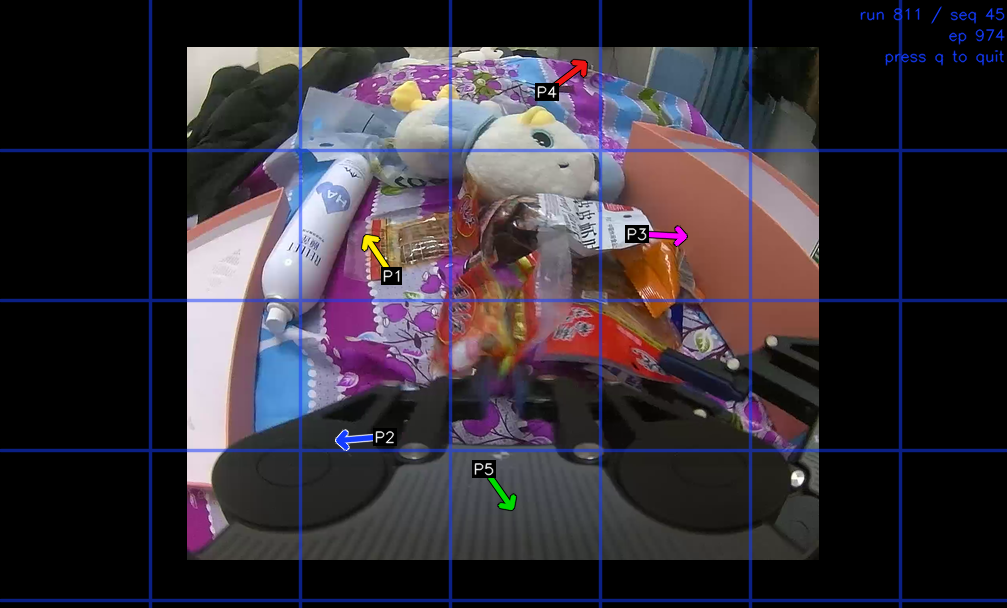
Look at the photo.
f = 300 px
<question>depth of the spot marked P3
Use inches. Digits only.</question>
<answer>9.6</answer>
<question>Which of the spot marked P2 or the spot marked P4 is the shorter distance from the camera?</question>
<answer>spot marked P2</answer>
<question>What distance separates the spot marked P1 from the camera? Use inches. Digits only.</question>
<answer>10.6</answer>
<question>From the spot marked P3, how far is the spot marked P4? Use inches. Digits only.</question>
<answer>80.9</answer>
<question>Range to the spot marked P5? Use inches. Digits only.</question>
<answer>1.7</answer>
